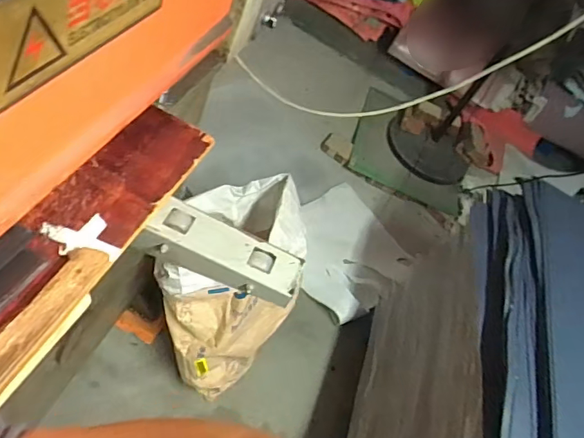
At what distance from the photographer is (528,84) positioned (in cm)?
243.8

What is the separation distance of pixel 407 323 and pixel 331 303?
392 mm

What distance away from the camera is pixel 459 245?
1405mm

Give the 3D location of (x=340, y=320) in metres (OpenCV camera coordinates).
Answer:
(0.174, 0.360, 1.756)

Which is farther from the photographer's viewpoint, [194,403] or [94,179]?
[194,403]

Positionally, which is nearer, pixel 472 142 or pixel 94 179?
pixel 94 179

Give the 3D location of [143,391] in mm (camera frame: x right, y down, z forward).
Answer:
(-429, 497, 1428)

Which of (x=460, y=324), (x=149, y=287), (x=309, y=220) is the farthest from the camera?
(x=309, y=220)

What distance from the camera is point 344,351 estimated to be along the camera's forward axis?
5.657ft

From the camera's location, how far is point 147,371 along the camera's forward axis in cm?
144.1

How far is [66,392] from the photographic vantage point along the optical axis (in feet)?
4.296

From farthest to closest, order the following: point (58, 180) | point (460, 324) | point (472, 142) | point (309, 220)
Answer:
point (472, 142), point (309, 220), point (460, 324), point (58, 180)

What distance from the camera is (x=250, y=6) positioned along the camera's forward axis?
88.3cm

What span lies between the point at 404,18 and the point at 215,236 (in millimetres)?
2158

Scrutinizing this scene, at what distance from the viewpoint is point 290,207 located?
48.64 inches

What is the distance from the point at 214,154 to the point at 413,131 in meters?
0.932

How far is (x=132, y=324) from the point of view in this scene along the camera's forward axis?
1.456m

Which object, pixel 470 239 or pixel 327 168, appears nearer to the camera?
pixel 470 239

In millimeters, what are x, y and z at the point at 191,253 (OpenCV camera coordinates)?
(-135, 46, 668)

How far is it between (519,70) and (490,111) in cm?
24.2

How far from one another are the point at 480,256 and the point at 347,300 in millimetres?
642

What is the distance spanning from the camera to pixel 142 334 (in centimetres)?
145.9

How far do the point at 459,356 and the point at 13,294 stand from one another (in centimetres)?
88.9
